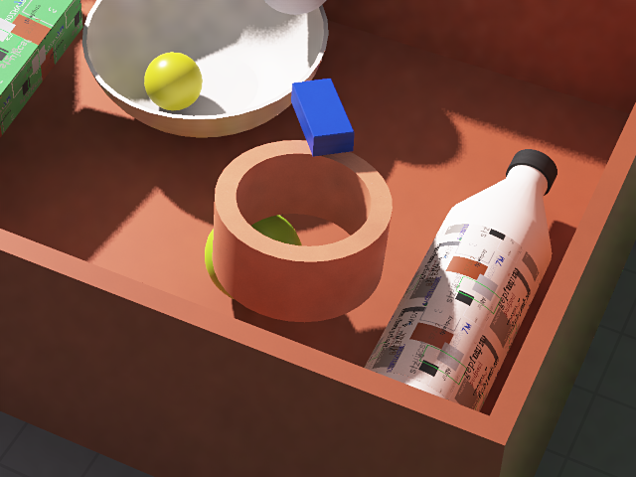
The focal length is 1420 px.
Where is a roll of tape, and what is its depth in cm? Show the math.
Position in the image: (291, 268)
Endpoints: (213, 217), (385, 244)
Span in the image = √((385 − 213)² + (244 − 217)²) = 174 px
Actual span ≈ 9.6 cm
Distance from the camera = focal length × actual span ÷ span in the image = 1420 × 9.6 ÷ 174 = 78.3 cm
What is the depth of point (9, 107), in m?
0.915
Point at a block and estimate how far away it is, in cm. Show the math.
Position in the image: (322, 117)
Endpoints: (301, 125), (343, 108)
Span in the image = √((343 − 301)² + (125 − 108)²) = 45 px
Actual span ≈ 2.6 cm
Distance from the camera = focal length × actual span ÷ span in the image = 1420 × 2.6 ÷ 45 = 82.0 cm
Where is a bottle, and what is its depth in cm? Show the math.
Position in the image: (472, 288)
Endpoints: (428, 248), (532, 297)
Span in the image = √((532 − 428)² + (297 − 248)²) = 115 px
Actual span ≈ 6.7 cm
Distance from the camera = focal length × actual span ÷ span in the image = 1420 × 6.7 ÷ 115 = 82.7 cm
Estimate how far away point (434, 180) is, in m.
0.948
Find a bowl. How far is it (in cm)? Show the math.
Position in the image: (225, 53)
Endpoints: (89, 69), (317, 69)
Span in the image = 317 − 89 = 228 px
Actual span ≈ 15.0 cm
Distance from the camera = focal length × actual span ÷ span in the image = 1420 × 15.0 ÷ 228 = 93.4 cm
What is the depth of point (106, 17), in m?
0.990
